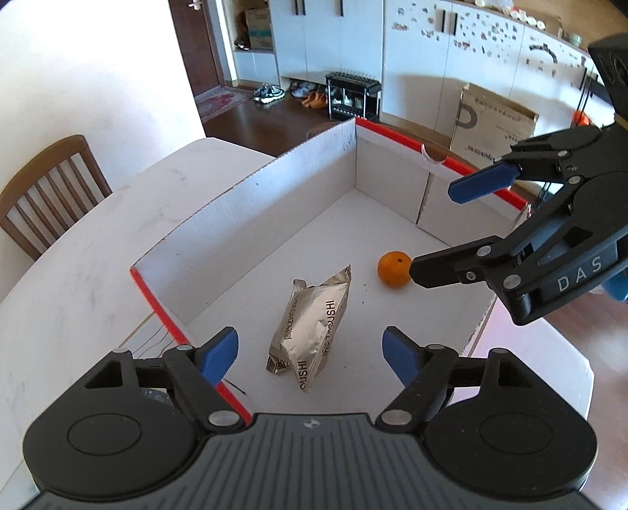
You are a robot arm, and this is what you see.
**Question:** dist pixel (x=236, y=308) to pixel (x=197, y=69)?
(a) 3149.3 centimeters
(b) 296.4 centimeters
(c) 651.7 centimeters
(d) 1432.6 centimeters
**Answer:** (b) 296.4 centimeters

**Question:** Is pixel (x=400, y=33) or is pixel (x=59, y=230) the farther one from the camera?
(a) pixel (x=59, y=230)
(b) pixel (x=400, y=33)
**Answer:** (b) pixel (x=400, y=33)

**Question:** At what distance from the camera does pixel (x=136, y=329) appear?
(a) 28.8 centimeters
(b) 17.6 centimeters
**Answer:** (a) 28.8 centimeters

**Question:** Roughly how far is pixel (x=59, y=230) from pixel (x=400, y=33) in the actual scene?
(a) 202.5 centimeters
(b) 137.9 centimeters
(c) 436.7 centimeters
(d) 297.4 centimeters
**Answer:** (a) 202.5 centimeters

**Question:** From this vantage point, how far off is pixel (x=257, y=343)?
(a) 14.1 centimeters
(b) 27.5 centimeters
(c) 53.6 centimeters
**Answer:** (b) 27.5 centimeters

